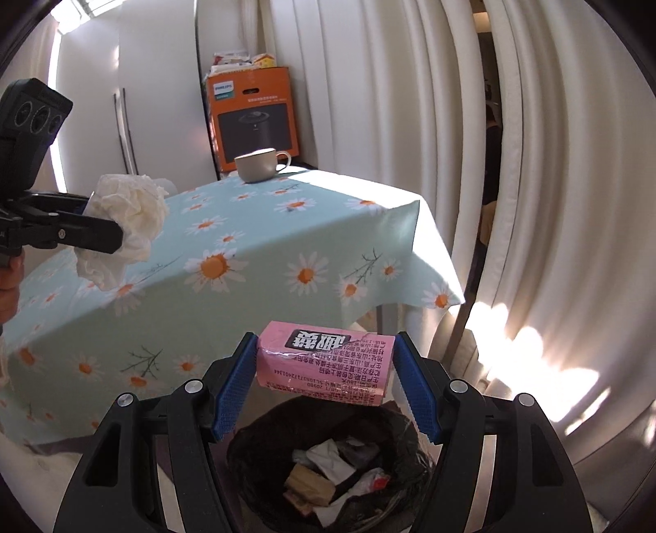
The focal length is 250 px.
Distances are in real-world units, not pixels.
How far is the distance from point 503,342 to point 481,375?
0.541 feet

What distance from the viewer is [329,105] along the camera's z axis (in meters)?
0.905

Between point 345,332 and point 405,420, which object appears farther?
point 405,420

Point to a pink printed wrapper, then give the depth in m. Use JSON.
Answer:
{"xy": [324, 367], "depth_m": 0.105}

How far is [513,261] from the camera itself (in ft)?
1.512

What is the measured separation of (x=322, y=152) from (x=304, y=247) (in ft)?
3.474

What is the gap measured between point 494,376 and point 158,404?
0.882 metres

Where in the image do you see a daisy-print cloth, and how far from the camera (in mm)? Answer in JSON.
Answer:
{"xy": [254, 254], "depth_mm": 245}

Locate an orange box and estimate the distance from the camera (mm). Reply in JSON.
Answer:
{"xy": [254, 119], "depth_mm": 1079}

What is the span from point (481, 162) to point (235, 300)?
1.985ft

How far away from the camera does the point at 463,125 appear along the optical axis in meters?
0.468

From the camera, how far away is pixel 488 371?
25.83 inches

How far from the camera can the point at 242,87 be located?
95.8cm

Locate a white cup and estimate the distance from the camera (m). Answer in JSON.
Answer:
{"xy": [258, 164], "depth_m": 0.519}

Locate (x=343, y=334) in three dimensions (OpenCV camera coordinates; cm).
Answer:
(1.0, 2.8, 11.5)

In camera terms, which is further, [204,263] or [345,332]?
[204,263]

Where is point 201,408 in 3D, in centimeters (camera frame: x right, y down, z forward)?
(-4.1, 4.5, 6.9)

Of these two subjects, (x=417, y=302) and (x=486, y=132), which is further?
(x=486, y=132)

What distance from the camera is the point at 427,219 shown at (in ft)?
1.091

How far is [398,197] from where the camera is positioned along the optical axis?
1.065ft

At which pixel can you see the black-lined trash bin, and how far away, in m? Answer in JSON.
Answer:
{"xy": [328, 463], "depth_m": 0.356}

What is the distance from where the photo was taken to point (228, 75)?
0.894 m
